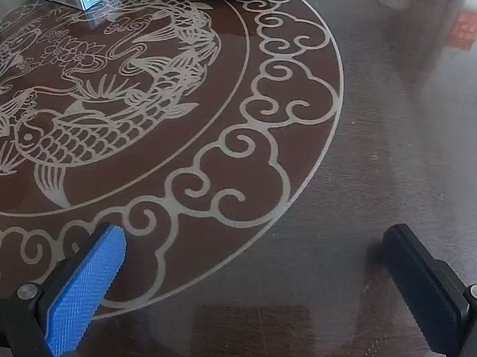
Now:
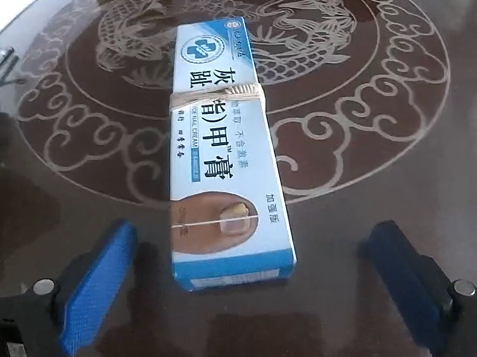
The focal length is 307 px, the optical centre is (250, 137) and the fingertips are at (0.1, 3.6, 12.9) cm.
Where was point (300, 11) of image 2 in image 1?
[155, 45]
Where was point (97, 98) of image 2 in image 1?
out of view
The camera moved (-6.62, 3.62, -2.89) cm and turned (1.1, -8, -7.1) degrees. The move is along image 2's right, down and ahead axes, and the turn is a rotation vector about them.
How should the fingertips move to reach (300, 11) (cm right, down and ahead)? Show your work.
Same point in image 1: (155, 45)
Lens distortion: too large to triangulate
Depth by eye ≈ 22.1 cm
Right of the camera ≈ 3.9 cm
Down from the camera ≈ -9.8 cm
Offset = (right, down, depth) − fingertips = (3.9, -9.8, 22.1) − (0.1, 3.6, 12.9) = (3.8, -13.4, 9.2) cm
Would the fingertips close on that exact spot? no
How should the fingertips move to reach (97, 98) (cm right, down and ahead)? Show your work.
Same point in image 1: out of view, so can't triangulate
Depth by eye ≈ 17.4 cm
Right of the camera ≈ -9.6 cm
Down from the camera ≈ -2.5 cm
Offset = (right, down, depth) − fingertips = (-9.6, -2.5, 17.4) − (0.1, 3.6, 12.9) = (-9.7, -6.1, 4.5) cm
Would the fingertips close on that exact spot? no
